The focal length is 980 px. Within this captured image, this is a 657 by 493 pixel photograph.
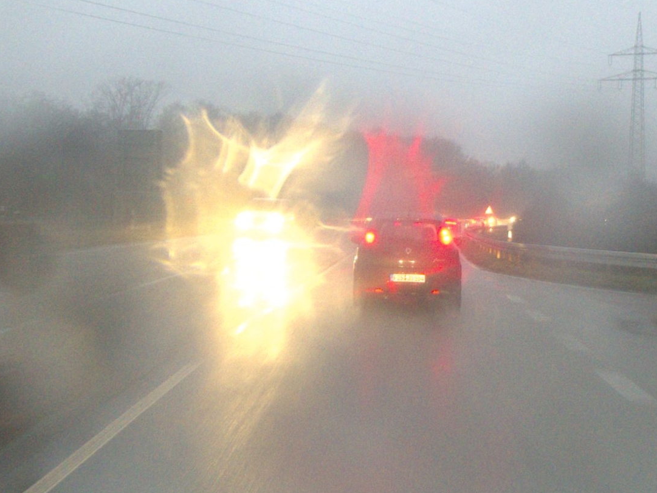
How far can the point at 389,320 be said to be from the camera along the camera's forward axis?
44.9 feet

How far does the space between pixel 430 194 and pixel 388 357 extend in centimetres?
225

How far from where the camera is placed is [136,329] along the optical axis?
1215 centimetres

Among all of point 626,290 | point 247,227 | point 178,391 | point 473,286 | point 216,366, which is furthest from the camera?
point 247,227

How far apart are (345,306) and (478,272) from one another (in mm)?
1940

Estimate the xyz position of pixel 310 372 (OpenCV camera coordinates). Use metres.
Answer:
(-0.16, 1.11, 9.15)

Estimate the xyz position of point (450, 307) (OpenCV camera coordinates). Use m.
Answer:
(1.70, 0.81, 13.64)

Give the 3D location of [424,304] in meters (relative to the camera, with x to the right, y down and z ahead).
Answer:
(1.34, 0.77, 13.62)

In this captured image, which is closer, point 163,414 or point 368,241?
point 163,414

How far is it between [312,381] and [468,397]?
1398 mm

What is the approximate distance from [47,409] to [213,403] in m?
1.16

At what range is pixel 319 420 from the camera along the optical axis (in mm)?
7097

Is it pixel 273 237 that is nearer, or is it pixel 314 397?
pixel 314 397

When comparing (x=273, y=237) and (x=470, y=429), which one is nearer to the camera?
(x=470, y=429)

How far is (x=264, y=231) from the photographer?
47.6m

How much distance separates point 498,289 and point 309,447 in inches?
296

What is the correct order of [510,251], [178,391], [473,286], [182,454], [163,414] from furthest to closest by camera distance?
[510,251] → [473,286] → [178,391] → [163,414] → [182,454]

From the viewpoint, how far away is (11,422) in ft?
21.4

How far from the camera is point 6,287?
8.43 metres

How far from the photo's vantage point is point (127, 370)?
9181mm

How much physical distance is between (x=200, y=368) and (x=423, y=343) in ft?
16.8

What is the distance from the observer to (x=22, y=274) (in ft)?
27.4

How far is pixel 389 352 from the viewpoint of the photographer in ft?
44.7
